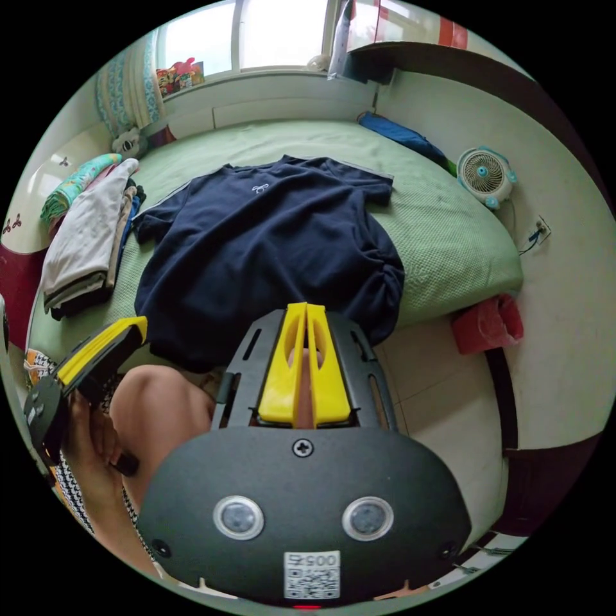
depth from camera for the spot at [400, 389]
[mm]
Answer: It's roughly 624 mm from the lens.
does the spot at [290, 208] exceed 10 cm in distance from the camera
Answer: Yes.
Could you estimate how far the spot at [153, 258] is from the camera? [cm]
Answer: Roughly 23.7 cm from the viewpoint.
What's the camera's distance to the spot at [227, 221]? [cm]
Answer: I'd say 26.0 cm.
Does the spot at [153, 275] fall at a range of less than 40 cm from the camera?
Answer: Yes.
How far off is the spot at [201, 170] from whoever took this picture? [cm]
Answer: Maybe 39.3 cm.
